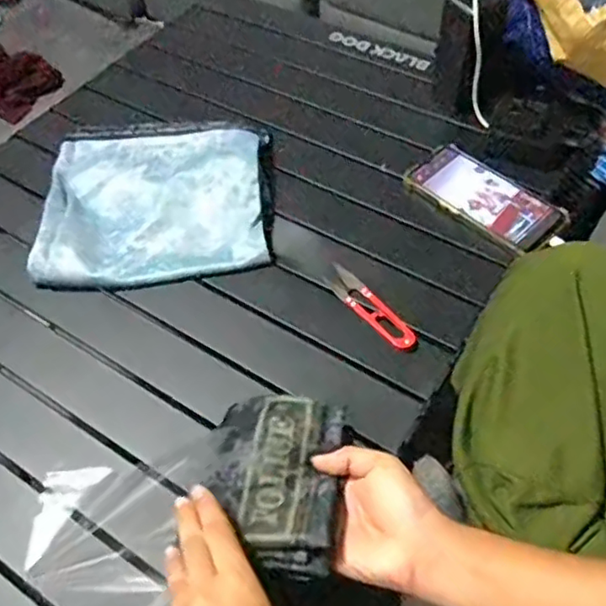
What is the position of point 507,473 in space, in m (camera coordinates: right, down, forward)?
(0.139, 0.116, 0.419)

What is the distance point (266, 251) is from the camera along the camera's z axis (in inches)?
24.25

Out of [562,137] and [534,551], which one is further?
[562,137]

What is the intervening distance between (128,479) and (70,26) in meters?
1.74

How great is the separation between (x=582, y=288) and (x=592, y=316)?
0.02 metres

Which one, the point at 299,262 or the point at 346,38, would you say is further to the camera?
the point at 346,38

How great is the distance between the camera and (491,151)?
2.322 feet

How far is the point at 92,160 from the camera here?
2.303 ft

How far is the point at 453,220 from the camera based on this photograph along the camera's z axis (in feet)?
2.15

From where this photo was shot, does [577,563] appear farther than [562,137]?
No

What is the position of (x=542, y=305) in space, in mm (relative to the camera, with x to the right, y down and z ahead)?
(167, 2, 430)

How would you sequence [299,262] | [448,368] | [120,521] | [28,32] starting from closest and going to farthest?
[120,521], [448,368], [299,262], [28,32]

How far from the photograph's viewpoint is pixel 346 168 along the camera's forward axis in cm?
70.9

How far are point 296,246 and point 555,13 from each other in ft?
1.21

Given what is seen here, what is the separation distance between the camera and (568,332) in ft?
1.35

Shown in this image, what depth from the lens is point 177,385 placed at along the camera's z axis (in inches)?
21.82

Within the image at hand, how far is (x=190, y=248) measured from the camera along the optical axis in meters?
0.64

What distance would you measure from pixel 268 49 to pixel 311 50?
5.9 cm

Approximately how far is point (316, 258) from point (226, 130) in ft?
0.67

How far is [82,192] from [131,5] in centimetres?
114.5

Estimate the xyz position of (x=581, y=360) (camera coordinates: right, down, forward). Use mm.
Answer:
(182, 38, 403)

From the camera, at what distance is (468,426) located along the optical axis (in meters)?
0.45

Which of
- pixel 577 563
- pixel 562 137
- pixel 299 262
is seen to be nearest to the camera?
pixel 577 563
